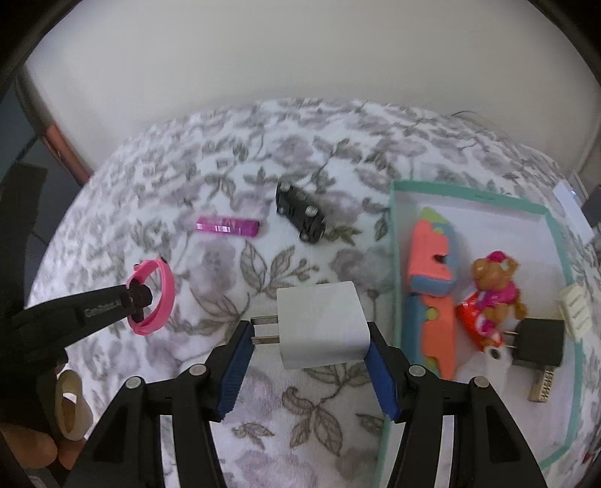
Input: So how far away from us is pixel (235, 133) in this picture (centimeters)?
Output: Estimated at 34.4 centimetres.
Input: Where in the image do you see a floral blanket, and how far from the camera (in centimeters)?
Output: (308, 413), 15.0 centimetres
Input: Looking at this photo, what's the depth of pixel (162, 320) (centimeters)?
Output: It's 15.7 centimetres away.
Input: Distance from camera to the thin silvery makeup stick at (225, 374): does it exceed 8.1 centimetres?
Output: The camera can't see the thin silvery makeup stick from here.
